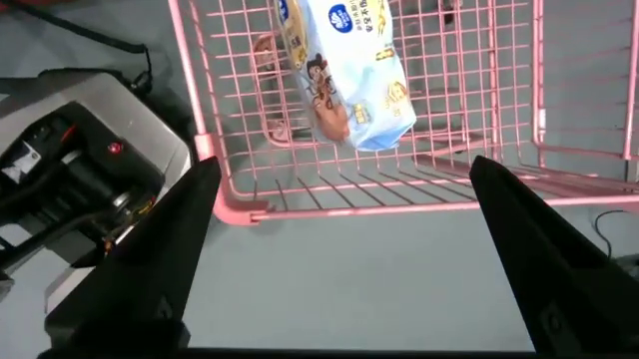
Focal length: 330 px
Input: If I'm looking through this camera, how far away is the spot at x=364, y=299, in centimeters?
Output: 105.9 cm
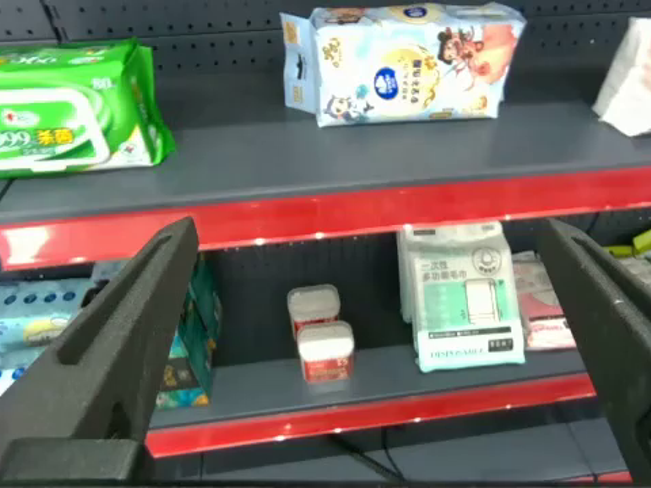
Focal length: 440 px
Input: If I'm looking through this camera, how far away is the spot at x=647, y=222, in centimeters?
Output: 92.7 cm
